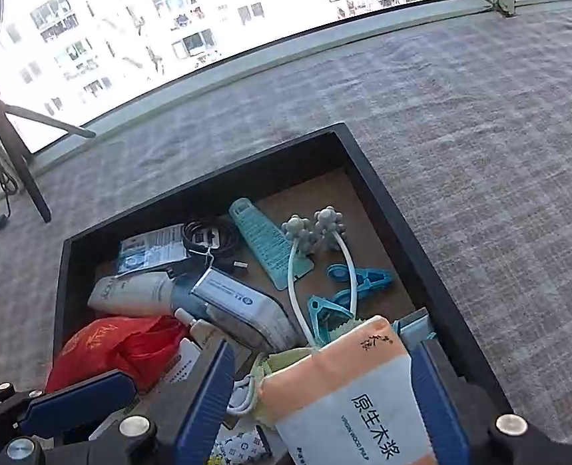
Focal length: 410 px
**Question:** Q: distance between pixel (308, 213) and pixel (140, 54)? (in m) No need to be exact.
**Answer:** 0.39

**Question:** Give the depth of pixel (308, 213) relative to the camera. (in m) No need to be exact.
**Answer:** 0.39

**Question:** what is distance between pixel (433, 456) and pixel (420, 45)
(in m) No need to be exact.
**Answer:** 0.53

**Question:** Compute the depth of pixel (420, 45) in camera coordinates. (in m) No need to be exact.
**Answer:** 0.53

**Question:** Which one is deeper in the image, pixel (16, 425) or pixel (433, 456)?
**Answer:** pixel (433, 456)

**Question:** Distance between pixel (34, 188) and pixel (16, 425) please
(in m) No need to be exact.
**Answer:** 0.45

